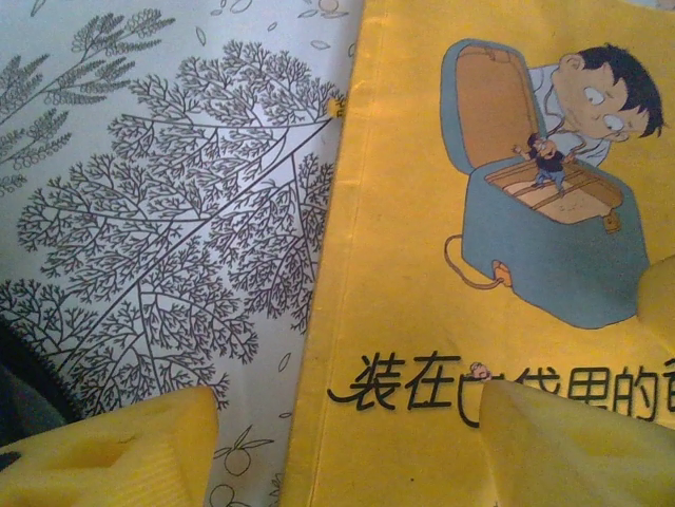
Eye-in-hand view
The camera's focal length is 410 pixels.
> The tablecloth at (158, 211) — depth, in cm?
approx. 12.4 cm
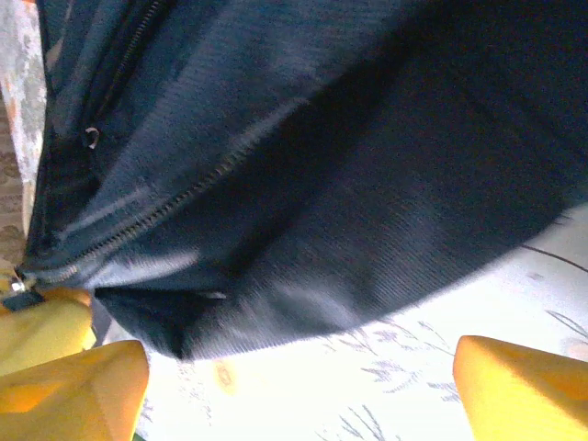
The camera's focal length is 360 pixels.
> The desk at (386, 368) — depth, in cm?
approx. 16.0 cm
